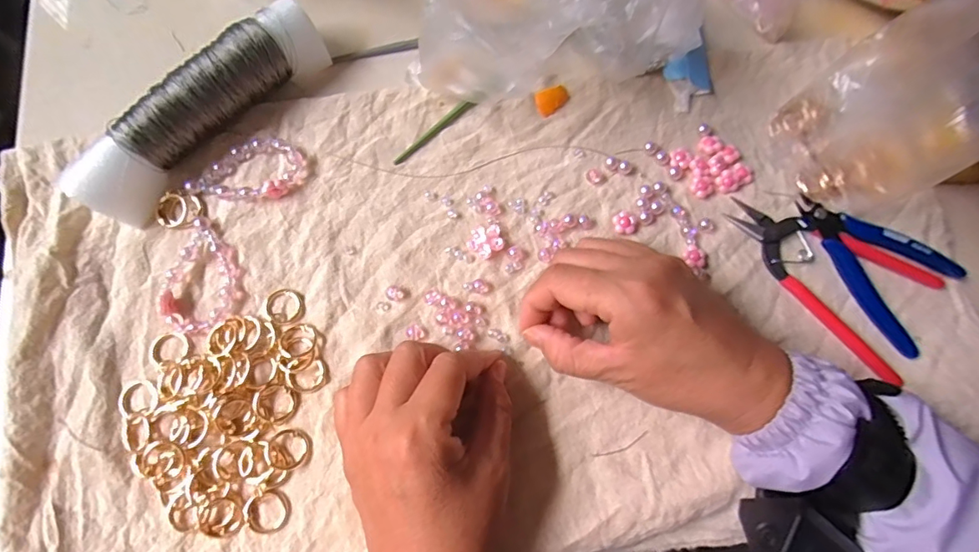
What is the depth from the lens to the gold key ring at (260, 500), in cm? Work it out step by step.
Opposite edges: (244, 511), (292, 511)
Actual size across the view ≈ 2.6 cm
Size in pixels = 292 − 244 = 48 px
Focal length ≈ 480 px
Depth = focal length × actual size ÷ size in pixels = 480 × 2.6 ÷ 48 = 26.0 cm
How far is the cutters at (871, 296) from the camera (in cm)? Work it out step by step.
Opposite edges: (801, 195), (918, 356)
Actual size across the view ≈ 13.4 cm
Size in pixels = √((918 − 801)² + (356 − 195)²) = 199 px
Depth = focal length × actual size ÷ size in pixels = 480 × 13.4 ÷ 199 = 32.3 cm
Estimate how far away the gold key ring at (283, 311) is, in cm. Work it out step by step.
Opposite edges: (264, 307), (305, 307)
Actual size across the view ≈ 2.5 cm
Size in pixels = 305 − 264 = 41 px
Depth = focal length × actual size ÷ size in pixels = 480 × 2.5 ÷ 41 = 29.3 cm
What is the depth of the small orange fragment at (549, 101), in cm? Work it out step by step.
Opposite edges: (536, 107), (568, 93)
Actual size across the view ≈ 2.6 cm
Size in pixels = √((568 − 536)² + (107 − 93)²) = 35 px
Depth = focal length × actual size ÷ size in pixels = 480 × 2.6 ÷ 35 = 35.7 cm
